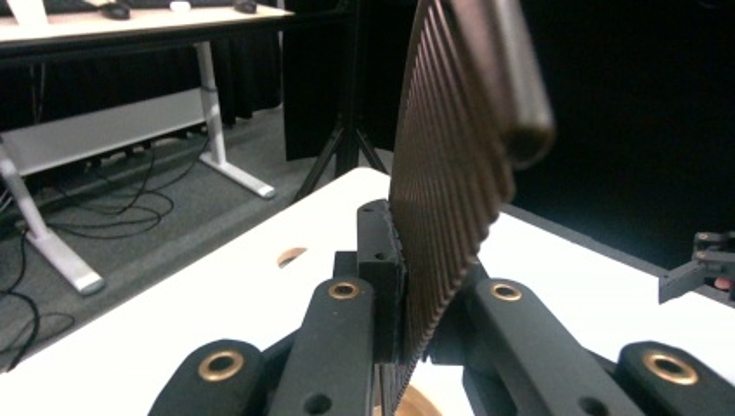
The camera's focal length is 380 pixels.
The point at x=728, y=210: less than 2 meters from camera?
Yes.
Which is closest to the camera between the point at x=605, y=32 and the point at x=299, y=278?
The point at x=299, y=278.
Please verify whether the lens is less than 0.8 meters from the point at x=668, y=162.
No.
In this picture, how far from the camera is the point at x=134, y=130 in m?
1.508 meters.
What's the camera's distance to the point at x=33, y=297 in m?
1.159 meters.
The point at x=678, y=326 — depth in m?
0.401 meters.
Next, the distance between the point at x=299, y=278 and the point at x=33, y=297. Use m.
1.234 meters.
